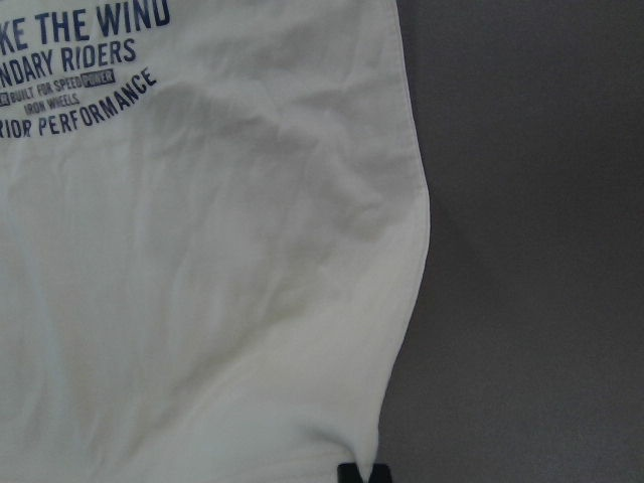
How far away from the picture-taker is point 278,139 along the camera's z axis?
0.239 metres

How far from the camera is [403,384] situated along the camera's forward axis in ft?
0.811

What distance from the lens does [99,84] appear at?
252mm

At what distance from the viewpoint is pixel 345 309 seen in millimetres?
244

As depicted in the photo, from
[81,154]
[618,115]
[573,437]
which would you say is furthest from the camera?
[81,154]

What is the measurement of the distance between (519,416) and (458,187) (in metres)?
0.122

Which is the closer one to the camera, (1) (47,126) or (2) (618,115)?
(2) (618,115)

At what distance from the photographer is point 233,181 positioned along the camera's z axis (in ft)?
0.809

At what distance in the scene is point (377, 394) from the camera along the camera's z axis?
0.199m

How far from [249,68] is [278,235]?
0.285 feet

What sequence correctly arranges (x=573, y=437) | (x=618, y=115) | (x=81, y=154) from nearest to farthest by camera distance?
1. (x=618, y=115)
2. (x=573, y=437)
3. (x=81, y=154)

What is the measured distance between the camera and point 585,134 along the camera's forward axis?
0.715 feet

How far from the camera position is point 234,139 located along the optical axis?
9.58 inches

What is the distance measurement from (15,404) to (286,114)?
0.247 meters

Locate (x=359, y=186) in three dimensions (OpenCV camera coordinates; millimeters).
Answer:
(18, -27, 235)

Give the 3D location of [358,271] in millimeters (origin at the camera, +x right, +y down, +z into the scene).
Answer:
(18, 16, 241)

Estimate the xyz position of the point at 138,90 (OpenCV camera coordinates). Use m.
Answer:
(-0.099, -0.080, 0.249)

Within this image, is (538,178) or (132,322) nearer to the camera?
(538,178)

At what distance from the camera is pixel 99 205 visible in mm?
263

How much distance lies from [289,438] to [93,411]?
14.0 centimetres

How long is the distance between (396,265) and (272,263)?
6.6 centimetres

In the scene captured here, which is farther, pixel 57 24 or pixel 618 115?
pixel 57 24

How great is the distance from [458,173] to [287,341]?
0.125 m
